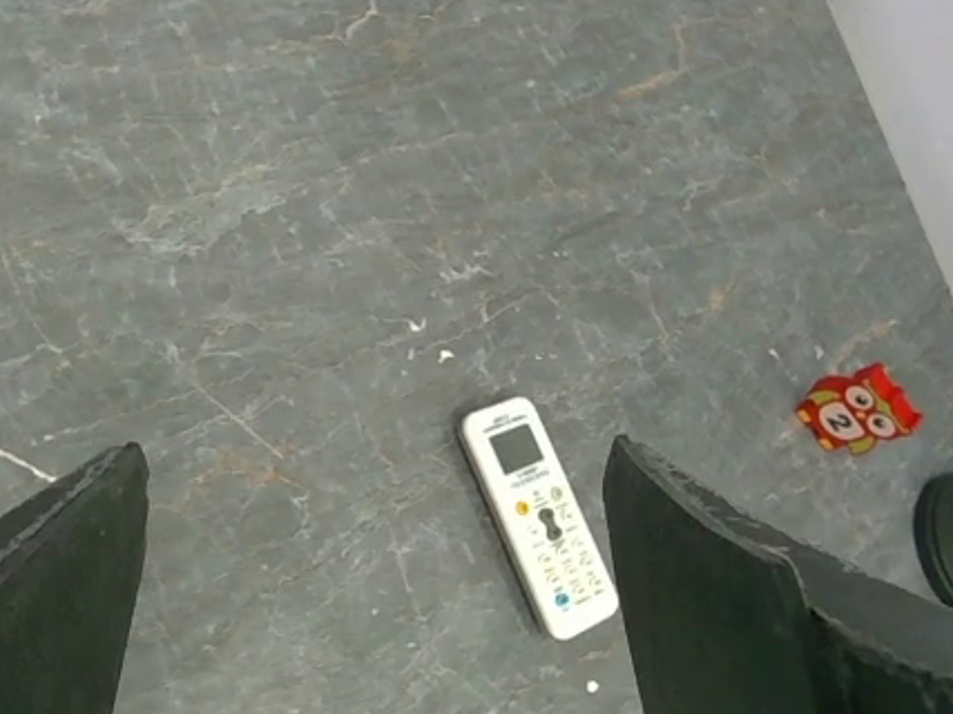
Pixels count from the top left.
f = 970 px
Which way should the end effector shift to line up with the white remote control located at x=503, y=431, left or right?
Right.
